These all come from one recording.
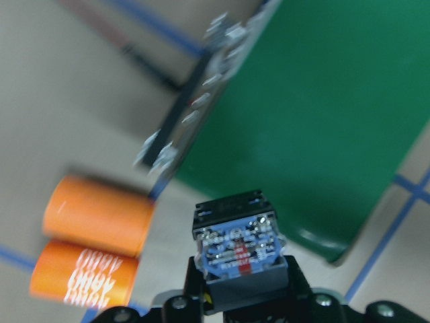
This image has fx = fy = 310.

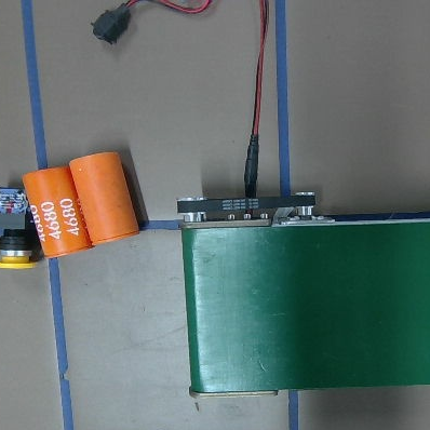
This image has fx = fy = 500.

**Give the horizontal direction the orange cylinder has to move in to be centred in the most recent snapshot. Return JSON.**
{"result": "right"}

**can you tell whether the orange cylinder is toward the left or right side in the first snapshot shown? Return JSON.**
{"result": "left"}

